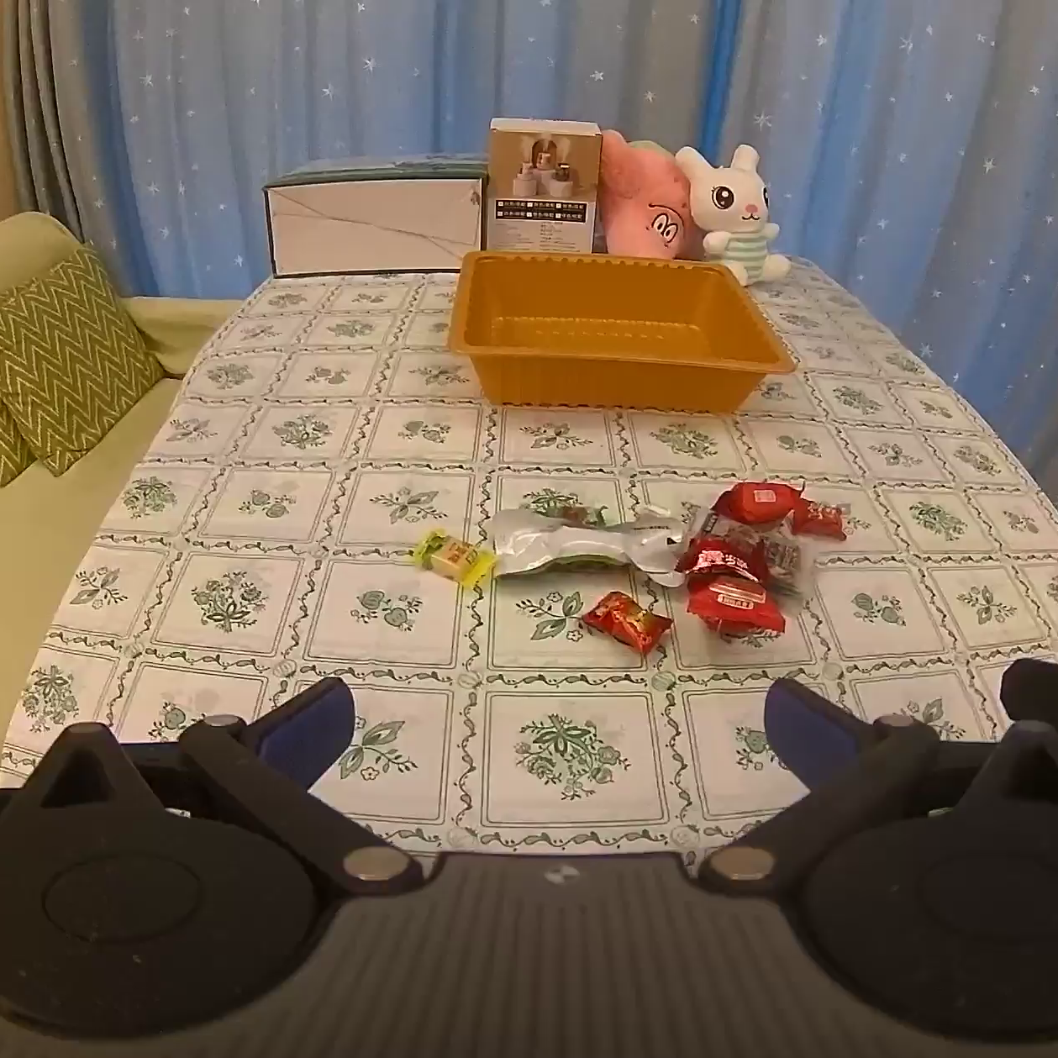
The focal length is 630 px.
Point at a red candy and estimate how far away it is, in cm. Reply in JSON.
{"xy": [733, 604], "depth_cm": 31.6}
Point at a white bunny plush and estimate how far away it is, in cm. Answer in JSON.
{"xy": [728, 198], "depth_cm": 67.1}
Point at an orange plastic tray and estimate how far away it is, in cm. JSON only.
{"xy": [550, 328], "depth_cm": 60.6}
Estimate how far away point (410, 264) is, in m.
0.709
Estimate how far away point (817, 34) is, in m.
0.644
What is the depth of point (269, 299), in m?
0.648
